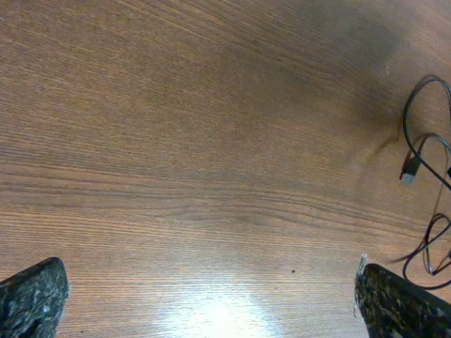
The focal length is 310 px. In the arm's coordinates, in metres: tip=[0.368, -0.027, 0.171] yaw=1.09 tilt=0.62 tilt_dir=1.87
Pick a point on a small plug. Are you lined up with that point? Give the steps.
Small plug: pixel (412, 168)
Going straight down, the gripper lands at: (121, 201)
Gap right in the picture ~ 0.409 m
Gap up in the picture ~ 0.025 m
Picture right, in the arm's axes = (cos(yaw), sin(yaw)) = (cos(1.09), sin(1.09)) = (0.462, 0.887)
Picture up, in the arm's axes = (-sin(yaw), cos(yaw)) = (-0.887, 0.462)
Move = gap right * picture right + gap up * picture up = 0.409 * (0.462, 0.887) + 0.025 * (-0.887, 0.462) = (0.167, 0.374) m
Goal = tip + move = (0.368, -0.027) + (0.167, 0.374) = (0.535, 0.347) m
Length of the move = sqrt(0.167**2 + 0.374**2) = 0.410 m
Lined up (within 0.02 m)? 0.410 >= 0.02, so no
